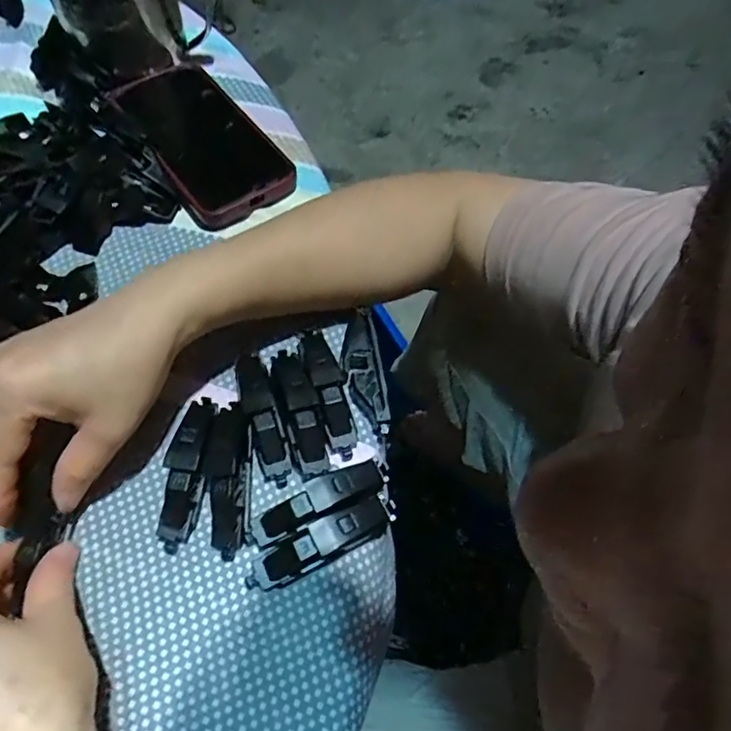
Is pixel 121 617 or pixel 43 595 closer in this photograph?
pixel 43 595

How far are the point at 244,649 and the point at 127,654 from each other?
5.6cm

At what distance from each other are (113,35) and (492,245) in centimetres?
33.6

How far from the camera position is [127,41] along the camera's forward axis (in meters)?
0.432

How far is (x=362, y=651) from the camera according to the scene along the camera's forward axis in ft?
0.900

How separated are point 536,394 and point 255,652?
284 mm

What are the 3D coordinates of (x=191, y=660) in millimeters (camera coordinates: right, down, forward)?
(-84, 141, 270)

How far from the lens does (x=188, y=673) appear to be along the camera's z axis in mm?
267

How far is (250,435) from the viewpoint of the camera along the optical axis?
307 mm

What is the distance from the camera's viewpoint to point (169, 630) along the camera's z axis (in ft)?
0.902

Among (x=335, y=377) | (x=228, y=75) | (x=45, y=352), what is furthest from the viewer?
(x=228, y=75)

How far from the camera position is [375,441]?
1.053 feet

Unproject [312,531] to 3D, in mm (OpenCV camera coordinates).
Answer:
(-26, 82, 279)

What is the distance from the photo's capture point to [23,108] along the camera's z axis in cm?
43.2

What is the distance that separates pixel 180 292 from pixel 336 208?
111 mm

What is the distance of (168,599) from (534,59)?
2.081 metres

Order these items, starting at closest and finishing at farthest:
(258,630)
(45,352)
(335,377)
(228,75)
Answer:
(45,352) → (258,630) → (335,377) → (228,75)

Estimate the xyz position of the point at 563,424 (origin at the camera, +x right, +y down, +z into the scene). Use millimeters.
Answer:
(162, 48, 458)

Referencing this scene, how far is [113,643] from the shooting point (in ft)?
0.892

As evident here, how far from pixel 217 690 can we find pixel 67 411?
0.484 feet

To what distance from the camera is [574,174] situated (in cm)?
202.3

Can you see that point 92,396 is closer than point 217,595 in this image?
Yes
